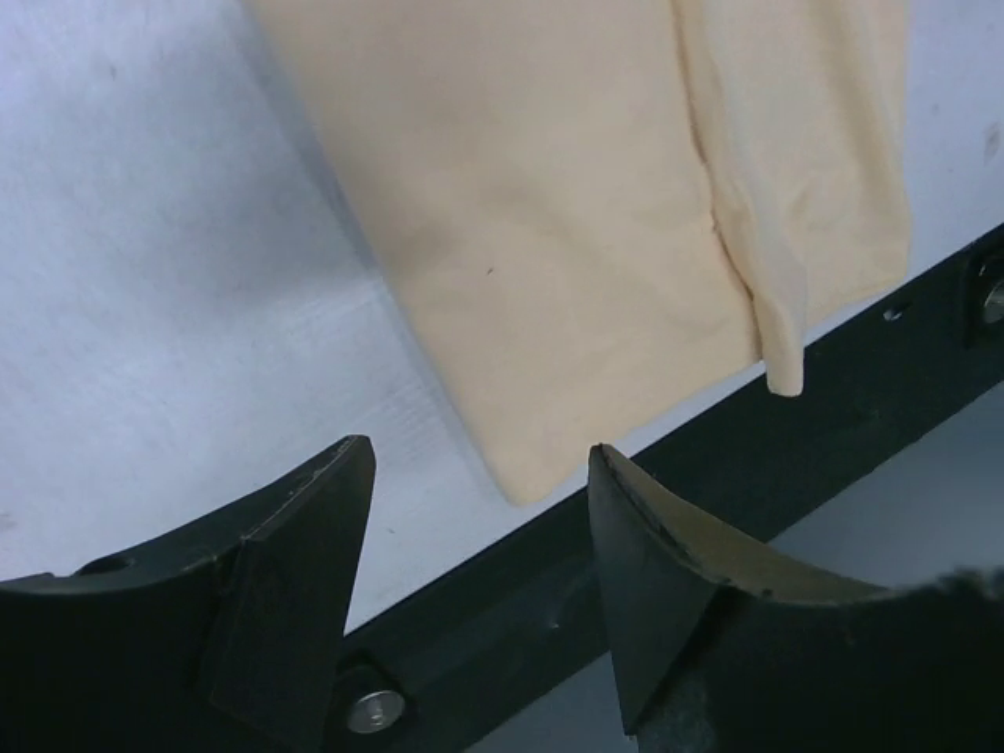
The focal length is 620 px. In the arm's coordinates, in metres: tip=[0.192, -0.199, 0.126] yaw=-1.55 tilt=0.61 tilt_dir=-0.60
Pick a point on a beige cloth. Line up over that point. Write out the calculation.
Beige cloth: at (581, 179)
Where the gripper would land: (386, 327)
Offset right in the image ≈ 0.081 m
Offset up in the image ≈ 0.052 m
Image right, in the arm's axes = (cos(yaw), sin(yaw)) = (cos(-1.55), sin(-1.55)) = (0.021, -1.000)
Image up, in the arm's axes = (-sin(yaw), cos(yaw)) = (1.000, 0.021)
Move = offset right × image right + offset up × image up = 0.081 × (0.021, -1.000) + 0.052 × (1.000, 0.021) = (0.054, -0.080) m
Goal = tip + move = (0.192, -0.199) + (0.054, -0.080) = (0.246, -0.279) m
Length of the move = √(0.054² + (-0.080)²) = 0.097 m
Lined up before moving (within 0.02 m)? 0.097 ≥ 0.02, so no
